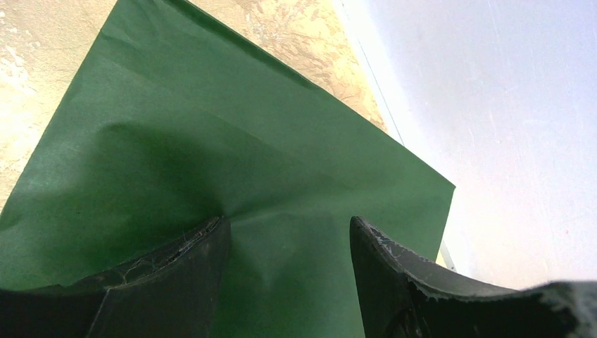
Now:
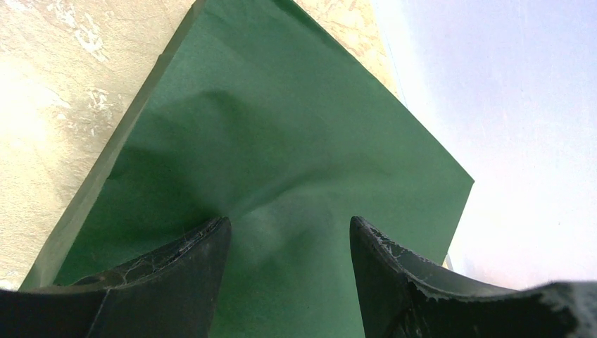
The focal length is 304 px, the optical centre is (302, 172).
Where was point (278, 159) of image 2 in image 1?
[214, 191]
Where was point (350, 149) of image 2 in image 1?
[302, 172]
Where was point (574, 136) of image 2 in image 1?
[568, 136]
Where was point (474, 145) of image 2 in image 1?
[464, 150]
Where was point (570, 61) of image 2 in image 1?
[552, 54]
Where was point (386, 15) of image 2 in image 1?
[355, 21]
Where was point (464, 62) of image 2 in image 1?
[441, 63]
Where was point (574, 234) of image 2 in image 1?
[584, 242]
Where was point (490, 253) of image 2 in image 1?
[496, 264]
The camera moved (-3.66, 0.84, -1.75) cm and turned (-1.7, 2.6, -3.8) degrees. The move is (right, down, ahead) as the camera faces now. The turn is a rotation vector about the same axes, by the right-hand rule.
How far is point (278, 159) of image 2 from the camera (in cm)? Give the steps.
In image 1: (214, 191)
Lens distortion: small
Without the rotation = (214, 191) rotated by (1.7, -2.6, 3.8) degrees = (198, 176)
Shift in x = 198 − 278 = -80 px
Pixels from centre = 198 − 302 = -104 px
Depth = (focal length × move right − pixels from centre × move ahead) ÷ shift = (304 × (-3.66) − (-104) × (-1.75)) ÷ (-80) = (-1112.64 − 182) ÷ (-80) = -1294.64 ÷ (-80) = 16.2 cm
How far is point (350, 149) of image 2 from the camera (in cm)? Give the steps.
In image 1: (302, 172)
Lens distortion: small
Without the rotation = (302, 172) rotated by (1.7, -2.6, 3.8) degrees = (289, 163)
Shift in x = 289 − 350 = -61 px
Pixels from centre = 289 − 302 = -13 px
Depth = (focal length × move right − pixels from centre × move ahead) ÷ shift = (304 × (-3.66) − (-13) × (-1.75)) ÷ (-61) = (-1112.64 − 22.75) ÷ (-61) = -1135.39 ÷ (-61) = 18.6 cm
